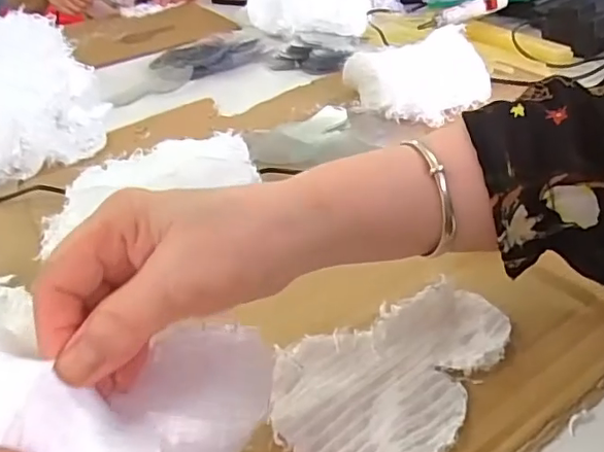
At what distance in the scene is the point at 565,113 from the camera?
0.275 meters

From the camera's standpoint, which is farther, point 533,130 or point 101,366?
point 533,130

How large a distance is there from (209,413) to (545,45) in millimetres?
622

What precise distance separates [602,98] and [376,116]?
1.154 feet

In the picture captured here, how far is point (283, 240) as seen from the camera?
250 millimetres

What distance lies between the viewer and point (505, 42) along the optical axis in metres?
0.730

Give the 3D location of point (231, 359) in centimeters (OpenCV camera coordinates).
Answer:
(-3.3, 6.3, 29.1)

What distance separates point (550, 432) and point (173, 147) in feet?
1.225

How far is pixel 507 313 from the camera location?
1.175 feet

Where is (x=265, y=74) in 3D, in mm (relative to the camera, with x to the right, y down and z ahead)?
(-51, -218, 827)

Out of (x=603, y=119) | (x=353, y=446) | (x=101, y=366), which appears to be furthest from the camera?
(x=353, y=446)

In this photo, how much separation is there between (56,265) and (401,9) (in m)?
0.851

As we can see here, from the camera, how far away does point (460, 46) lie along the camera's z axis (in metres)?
0.627

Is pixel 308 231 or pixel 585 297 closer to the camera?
pixel 308 231

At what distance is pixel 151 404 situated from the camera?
26.0 cm

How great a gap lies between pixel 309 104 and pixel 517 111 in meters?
0.416

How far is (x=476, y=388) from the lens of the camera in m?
0.318

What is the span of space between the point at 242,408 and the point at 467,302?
0.160 m

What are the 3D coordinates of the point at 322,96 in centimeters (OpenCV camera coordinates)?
(2.5, -16.0, 70.2)

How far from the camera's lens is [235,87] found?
82.4 centimetres

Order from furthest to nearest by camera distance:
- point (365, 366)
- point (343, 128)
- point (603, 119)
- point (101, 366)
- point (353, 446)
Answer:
point (343, 128), point (365, 366), point (353, 446), point (603, 119), point (101, 366)

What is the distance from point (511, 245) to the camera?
29.0cm

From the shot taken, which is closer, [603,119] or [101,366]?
[101,366]
